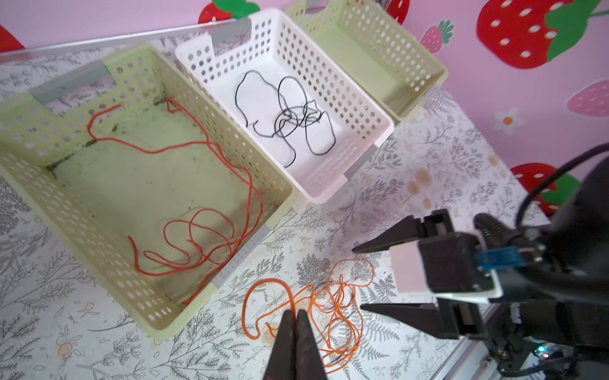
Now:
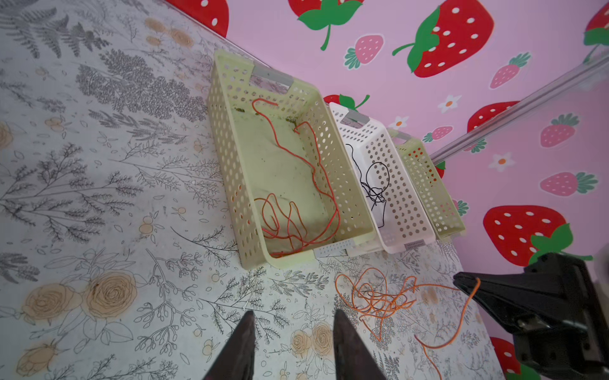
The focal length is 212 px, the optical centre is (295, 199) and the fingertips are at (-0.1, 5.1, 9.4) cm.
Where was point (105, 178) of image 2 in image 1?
out of view
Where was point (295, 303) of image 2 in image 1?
[253, 304]
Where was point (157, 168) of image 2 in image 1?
[40, 286]
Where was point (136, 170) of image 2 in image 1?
[20, 305]
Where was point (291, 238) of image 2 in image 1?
[212, 254]
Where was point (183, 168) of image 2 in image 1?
[66, 265]
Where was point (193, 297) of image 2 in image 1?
[145, 371]
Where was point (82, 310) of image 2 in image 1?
out of view
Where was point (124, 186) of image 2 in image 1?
[19, 329]
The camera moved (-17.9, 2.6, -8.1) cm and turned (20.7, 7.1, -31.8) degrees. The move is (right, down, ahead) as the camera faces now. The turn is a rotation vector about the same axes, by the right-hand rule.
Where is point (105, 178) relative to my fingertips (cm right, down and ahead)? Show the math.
In image 1: out of view, so can't triangulate
Depth: about 23.7 cm
Right of the camera: about -21.2 cm
Down from the camera: about -2.2 cm
Offset = (right, down, depth) - fingertips = (-21.2, -2.2, 23.7) - (-0.1, 5.1, 9.4) = (-21.1, -7.3, 14.3) cm
Between the fingers? no
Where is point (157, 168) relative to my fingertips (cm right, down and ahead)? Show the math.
In image 1: (40, 286)
Lens distortion: small
Corrected for the turn = (40, 286) rotated by (-20.7, -7.1, 31.8) degrees = (-105, 194)
Disparity in x = -105 - 157 = -262 px
Pixels from centre = -105 - 295 = -400 px
Depth = (focal length * move right - pixels from centre * move ahead) / disparity = (212 * (-17.9) - (-400) * (-8.1)) / (-262) = (-3794.8 - 3240) / (-262) = -7034.8 / (-262) = 26.9 cm
Right of the camera: about -17.5 cm
Down from the camera: about -3.6 cm
Offset = (right, down, depth) - fingertips = (-17.5, -3.6, 26.9) - (-0.1, 5.1, 9.4) = (-17.4, -8.7, 17.5) cm
Between the fingers? no
